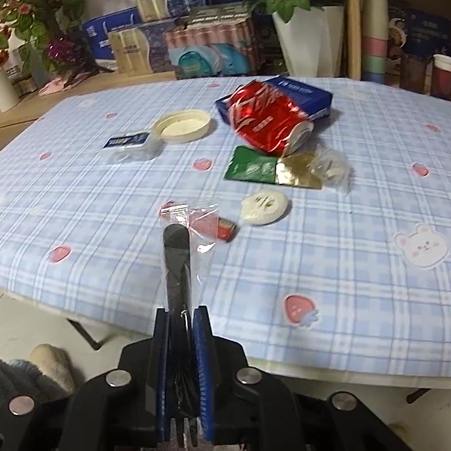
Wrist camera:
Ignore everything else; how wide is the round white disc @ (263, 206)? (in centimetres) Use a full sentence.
Edge to edge, the round white disc @ (263, 206) spans 5.0 cm.
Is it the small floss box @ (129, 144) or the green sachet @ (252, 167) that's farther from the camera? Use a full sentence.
For the small floss box @ (129, 144) versus the green sachet @ (252, 167), the deeper object is the small floss box.
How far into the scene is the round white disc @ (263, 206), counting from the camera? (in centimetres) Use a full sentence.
The round white disc @ (263, 206) lies at roughly 29.8 cm from the camera.
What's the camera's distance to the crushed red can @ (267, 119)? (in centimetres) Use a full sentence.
In camera coordinates, the crushed red can @ (267, 119) has a depth of 35.7 cm.
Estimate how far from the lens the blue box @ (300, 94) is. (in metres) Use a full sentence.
From the viewpoint of this photo, the blue box @ (300, 94) is 0.408 m away.
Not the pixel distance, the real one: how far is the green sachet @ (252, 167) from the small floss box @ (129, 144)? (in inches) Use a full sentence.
A string stretched from the green sachet @ (252, 167) to the small floss box @ (129, 144) would measure 7.1 in.
